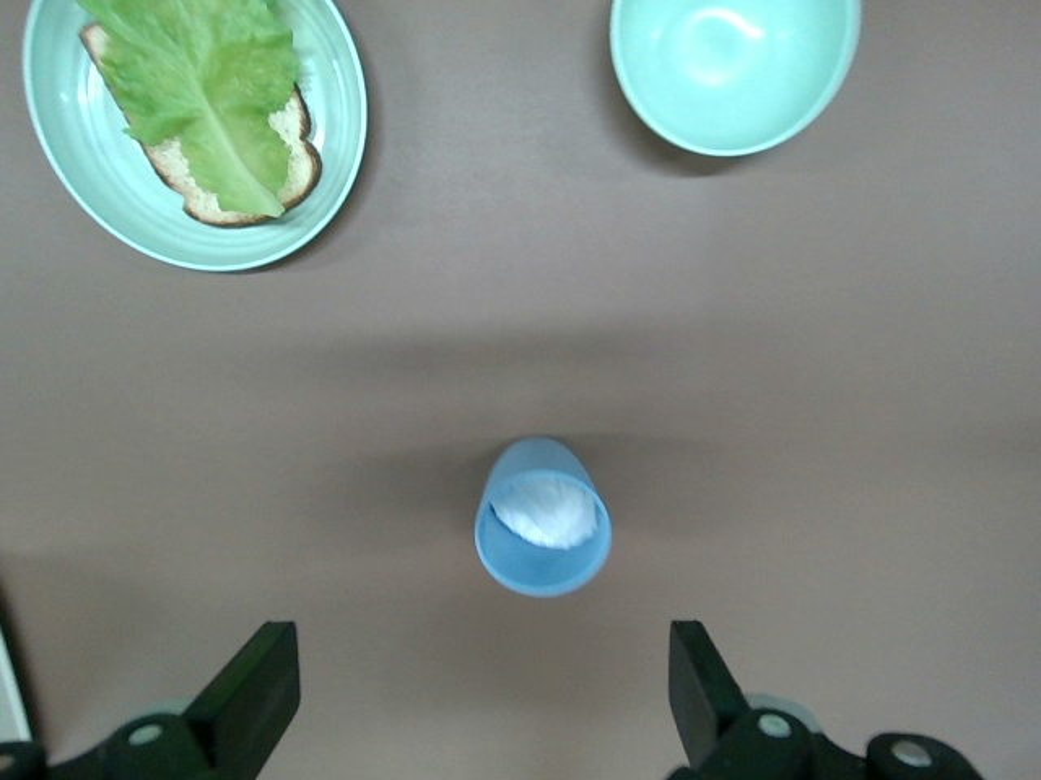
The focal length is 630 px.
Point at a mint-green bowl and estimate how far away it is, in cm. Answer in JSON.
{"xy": [724, 77], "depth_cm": 39.4}
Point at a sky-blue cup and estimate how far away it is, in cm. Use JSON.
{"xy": [532, 569], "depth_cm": 40.4}
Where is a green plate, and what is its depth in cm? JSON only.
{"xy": [100, 163], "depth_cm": 39.8}
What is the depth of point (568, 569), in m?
0.397
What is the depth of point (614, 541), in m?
0.485
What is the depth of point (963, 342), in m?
0.452
